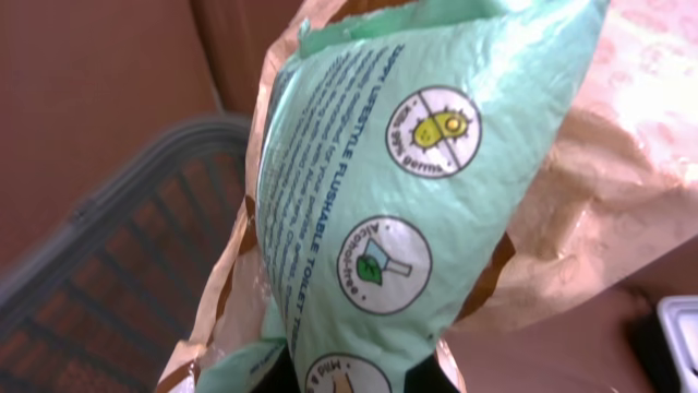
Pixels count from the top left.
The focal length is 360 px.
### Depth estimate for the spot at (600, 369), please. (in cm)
48.4

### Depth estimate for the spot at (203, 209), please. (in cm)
42.6

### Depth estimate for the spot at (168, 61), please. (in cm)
52.5

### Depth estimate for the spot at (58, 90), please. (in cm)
39.3

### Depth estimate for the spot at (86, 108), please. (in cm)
42.7

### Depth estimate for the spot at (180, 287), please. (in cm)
42.9

